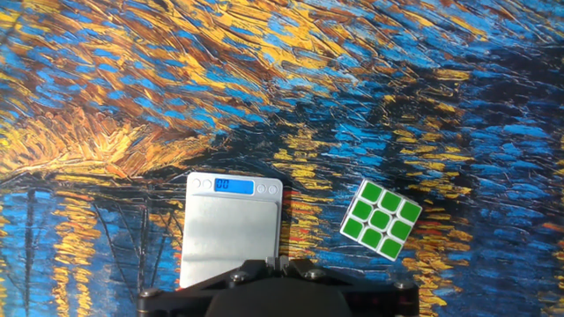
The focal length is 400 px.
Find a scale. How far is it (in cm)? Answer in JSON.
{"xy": [233, 202], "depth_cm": 42.2}
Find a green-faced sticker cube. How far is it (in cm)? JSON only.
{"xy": [382, 214], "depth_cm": 36.0}
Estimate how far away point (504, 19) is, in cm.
39.3
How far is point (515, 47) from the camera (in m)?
0.392
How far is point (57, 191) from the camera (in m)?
0.466
